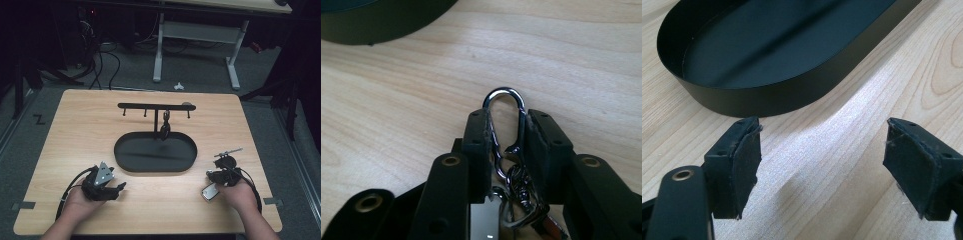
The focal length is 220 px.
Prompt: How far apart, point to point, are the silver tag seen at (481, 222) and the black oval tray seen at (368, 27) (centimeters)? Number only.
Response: 10.7

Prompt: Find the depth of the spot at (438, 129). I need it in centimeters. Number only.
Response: 11.7

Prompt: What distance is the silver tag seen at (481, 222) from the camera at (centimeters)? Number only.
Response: 9.1

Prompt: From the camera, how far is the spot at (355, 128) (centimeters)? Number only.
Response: 12.2

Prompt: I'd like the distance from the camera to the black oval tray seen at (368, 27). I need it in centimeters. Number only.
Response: 11.0

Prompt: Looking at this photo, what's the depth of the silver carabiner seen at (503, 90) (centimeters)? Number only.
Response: 11.3

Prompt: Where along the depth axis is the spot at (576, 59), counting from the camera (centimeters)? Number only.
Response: 11.3

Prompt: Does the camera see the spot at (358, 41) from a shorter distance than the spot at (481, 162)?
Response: No.

